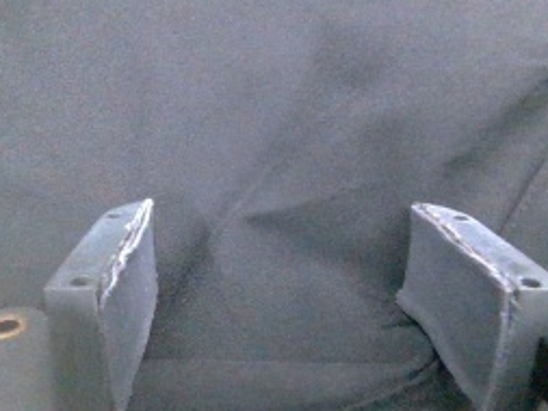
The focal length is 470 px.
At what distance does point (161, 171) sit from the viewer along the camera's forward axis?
5.44 inches

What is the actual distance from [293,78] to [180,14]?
0.048 meters

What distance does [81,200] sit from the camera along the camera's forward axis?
13.4 cm

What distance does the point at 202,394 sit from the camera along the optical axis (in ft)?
0.401

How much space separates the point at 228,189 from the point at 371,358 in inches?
2.43

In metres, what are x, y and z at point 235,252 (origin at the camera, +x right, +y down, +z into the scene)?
(-0.011, 0.013, 0.133)

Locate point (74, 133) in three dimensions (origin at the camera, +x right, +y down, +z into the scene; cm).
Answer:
(-6.3, -2.3, 14.5)

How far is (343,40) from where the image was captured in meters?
0.164

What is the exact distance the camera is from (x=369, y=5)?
0.556ft

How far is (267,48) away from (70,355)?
0.417ft

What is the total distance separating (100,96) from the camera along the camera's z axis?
153 mm

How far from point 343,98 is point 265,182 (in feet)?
0.130

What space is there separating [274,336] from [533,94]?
0.115 m

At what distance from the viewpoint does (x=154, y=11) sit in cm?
16.4

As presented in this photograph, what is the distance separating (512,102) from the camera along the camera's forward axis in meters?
0.156

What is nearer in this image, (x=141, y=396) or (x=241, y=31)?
(x=141, y=396)

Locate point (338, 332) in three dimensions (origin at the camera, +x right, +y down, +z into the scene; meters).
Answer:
(0.018, 0.035, 0.131)

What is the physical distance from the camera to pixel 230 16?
16.8cm

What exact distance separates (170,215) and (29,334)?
7.1 centimetres
